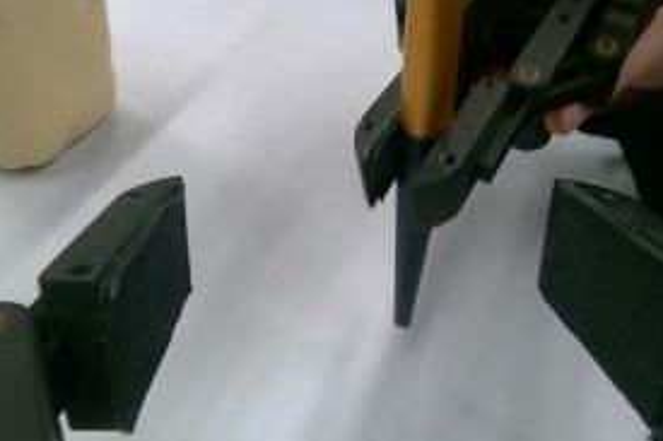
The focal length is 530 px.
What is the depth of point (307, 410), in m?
0.209
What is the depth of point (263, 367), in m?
0.219
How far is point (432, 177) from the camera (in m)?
0.129
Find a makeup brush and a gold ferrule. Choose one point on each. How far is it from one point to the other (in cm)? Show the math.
Makeup brush: at (435, 95), depth ≈ 12.8 cm
Gold ferrule: at (435, 6), depth ≈ 11.2 cm
Difference in the image plane ≈ 1.6 cm
Depth difference = 12.8 − 11.2 = 1.6 cm
Straight-line distance = √(difference in the image plane² + depth difference²) = √(1.6² + 1.6²) = 2.3 cm
